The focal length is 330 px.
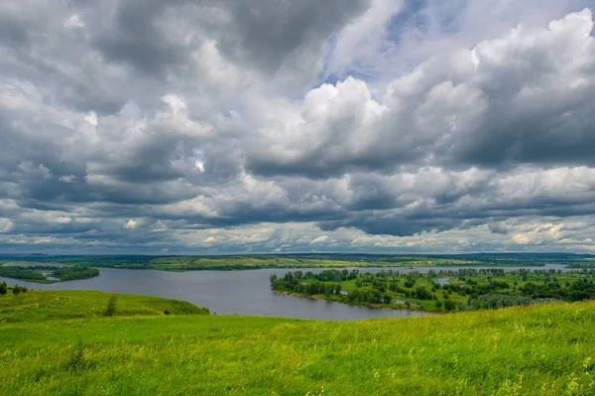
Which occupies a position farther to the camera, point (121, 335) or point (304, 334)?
point (121, 335)

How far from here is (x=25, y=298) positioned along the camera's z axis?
55.2 m

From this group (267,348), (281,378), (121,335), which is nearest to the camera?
(281,378)

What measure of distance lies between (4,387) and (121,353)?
2974 mm

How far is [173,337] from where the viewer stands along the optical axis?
14.4 m

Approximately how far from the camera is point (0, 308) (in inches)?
1740

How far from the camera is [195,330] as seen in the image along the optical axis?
19.6m

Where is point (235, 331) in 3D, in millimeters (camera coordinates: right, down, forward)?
(-3379, 7299, 18031)

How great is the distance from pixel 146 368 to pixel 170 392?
199 cm

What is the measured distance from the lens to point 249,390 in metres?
6.25

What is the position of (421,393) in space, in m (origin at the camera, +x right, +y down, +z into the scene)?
(2.26, 3.55, 6.02)

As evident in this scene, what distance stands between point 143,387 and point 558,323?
1222cm

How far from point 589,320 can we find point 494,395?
7551 mm

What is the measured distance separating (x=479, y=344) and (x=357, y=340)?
3.67m

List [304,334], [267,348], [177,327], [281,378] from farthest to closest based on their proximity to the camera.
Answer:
[177,327] > [304,334] > [267,348] > [281,378]

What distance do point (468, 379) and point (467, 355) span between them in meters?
1.37

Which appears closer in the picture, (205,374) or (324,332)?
(205,374)

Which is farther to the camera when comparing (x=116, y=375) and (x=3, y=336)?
(x=3, y=336)

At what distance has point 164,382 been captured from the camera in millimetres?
6754

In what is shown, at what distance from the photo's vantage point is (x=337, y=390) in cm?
623

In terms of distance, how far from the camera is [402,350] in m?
8.90

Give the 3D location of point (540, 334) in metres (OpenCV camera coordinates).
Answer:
(6.98, 3.92, 9.48)

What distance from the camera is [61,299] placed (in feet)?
187
